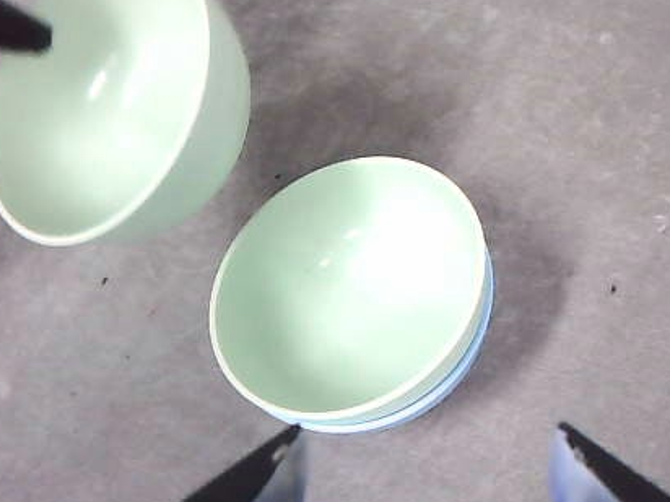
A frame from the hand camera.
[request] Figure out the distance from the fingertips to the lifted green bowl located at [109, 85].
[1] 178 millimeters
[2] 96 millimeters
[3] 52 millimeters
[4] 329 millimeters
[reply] [4] 329 millimeters
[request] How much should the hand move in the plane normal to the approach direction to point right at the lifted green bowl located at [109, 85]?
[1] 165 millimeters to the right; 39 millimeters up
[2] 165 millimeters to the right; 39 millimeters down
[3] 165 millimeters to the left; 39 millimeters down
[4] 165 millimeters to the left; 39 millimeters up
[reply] [4] 165 millimeters to the left; 39 millimeters up
